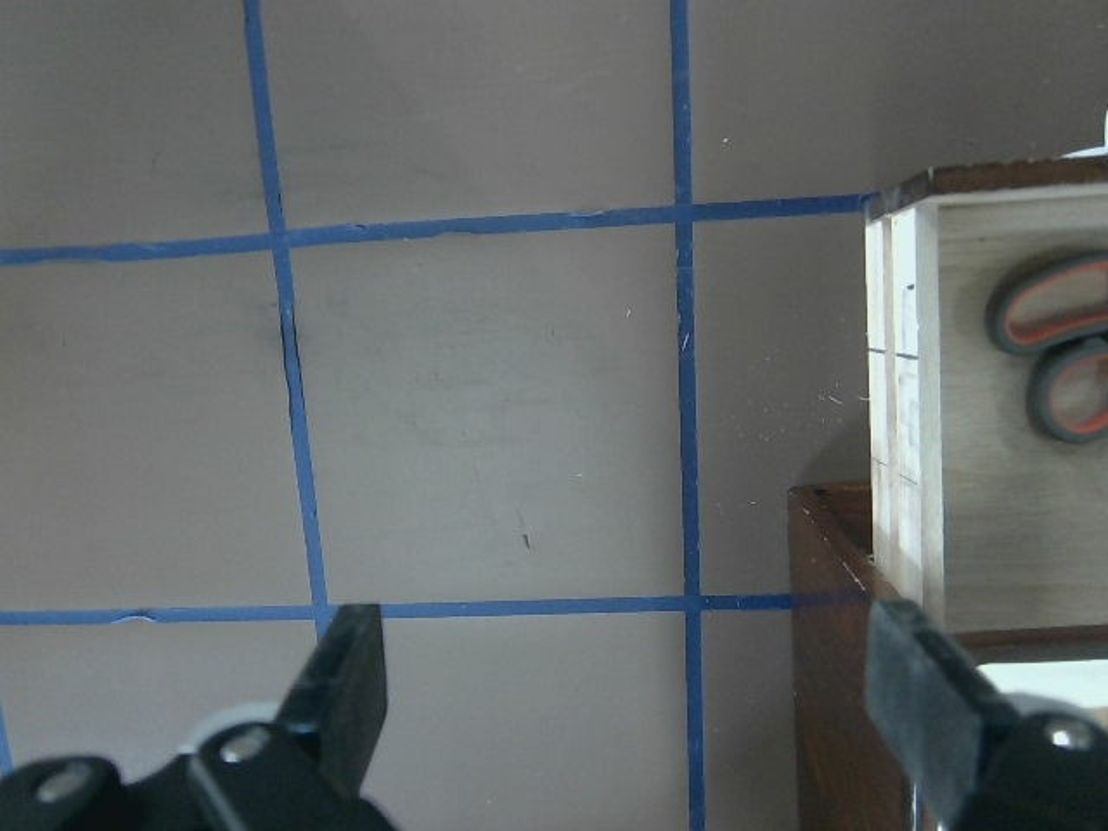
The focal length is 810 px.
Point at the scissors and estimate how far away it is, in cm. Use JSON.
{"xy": [1048, 312], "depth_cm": 34.1}
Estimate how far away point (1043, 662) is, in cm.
35.5
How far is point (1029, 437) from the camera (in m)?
0.349
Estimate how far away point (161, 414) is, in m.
0.504
